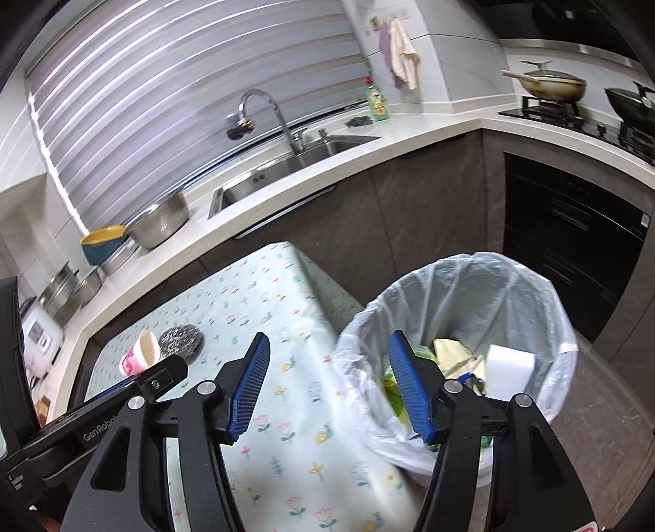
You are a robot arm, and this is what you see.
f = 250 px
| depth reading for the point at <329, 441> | 19.4 cm |
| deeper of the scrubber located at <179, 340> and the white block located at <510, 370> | The scrubber |
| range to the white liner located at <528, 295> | 23.3 cm |
